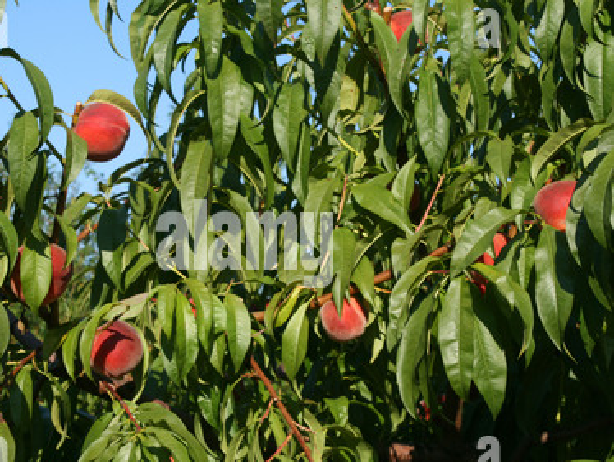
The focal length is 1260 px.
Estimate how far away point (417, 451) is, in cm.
186.6
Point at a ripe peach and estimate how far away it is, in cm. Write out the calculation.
Position in the image: (56, 275)
Endpoints: (12, 285), (71, 267)
Span in the image = sqrt((71 - 12)**2 + (285 - 267)**2) = 62 px
Actual span ~ 7.8 cm
Depth = focal length * actual span / span in the image = 1260 * 7.8 / 62 = 158.5 cm
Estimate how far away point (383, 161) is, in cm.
157.9
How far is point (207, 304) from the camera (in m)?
1.417
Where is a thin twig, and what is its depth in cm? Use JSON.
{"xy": [289, 421], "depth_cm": 151.7}
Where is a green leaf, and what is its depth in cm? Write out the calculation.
Position in the image: (488, 357)
Endpoints: (478, 291), (494, 416)
Span in the image = sqrt((494 - 478)**2 + (416 - 291)**2) = 126 px
Actual span ~ 13.1 cm
Depth = focal length * actual span / span in the image = 1260 * 13.1 / 126 = 131.0 cm
